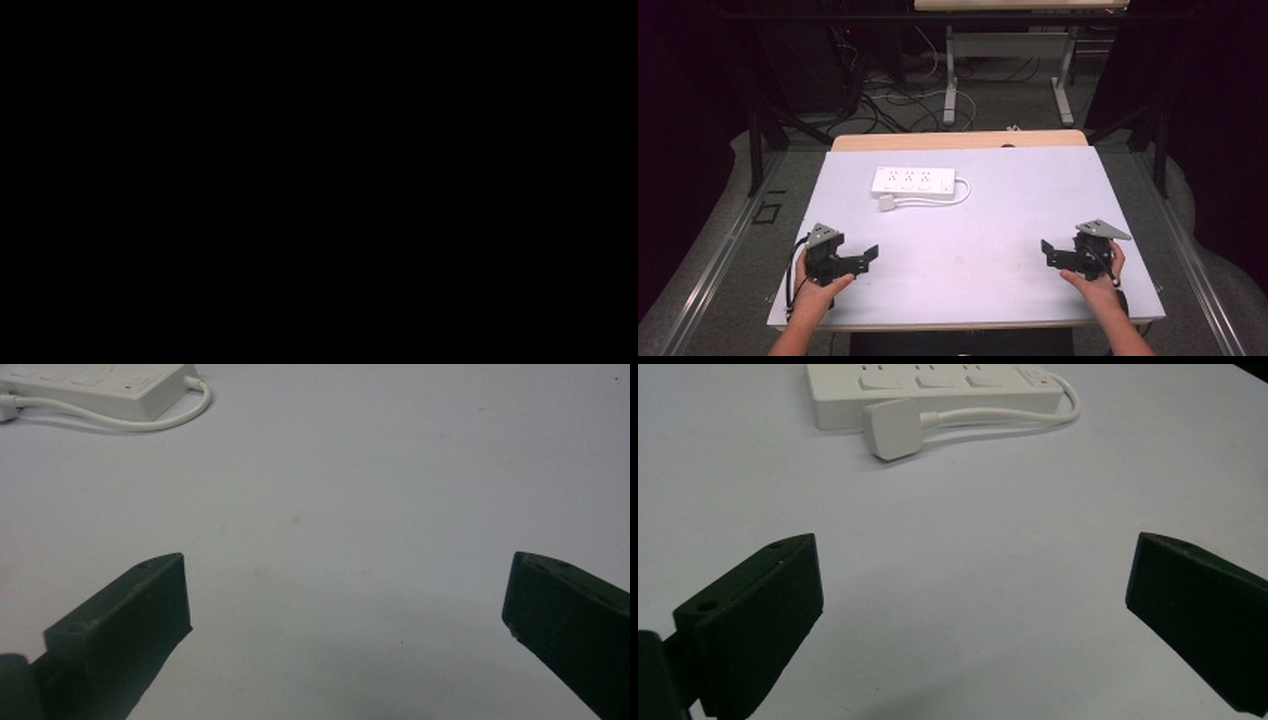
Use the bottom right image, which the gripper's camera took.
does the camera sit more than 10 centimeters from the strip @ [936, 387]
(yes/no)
yes
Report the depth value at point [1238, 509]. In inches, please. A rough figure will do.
10
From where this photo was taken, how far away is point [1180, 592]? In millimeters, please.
79
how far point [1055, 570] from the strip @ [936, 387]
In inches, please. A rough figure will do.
7
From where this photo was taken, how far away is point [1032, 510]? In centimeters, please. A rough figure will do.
22
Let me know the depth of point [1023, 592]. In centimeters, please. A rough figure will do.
18
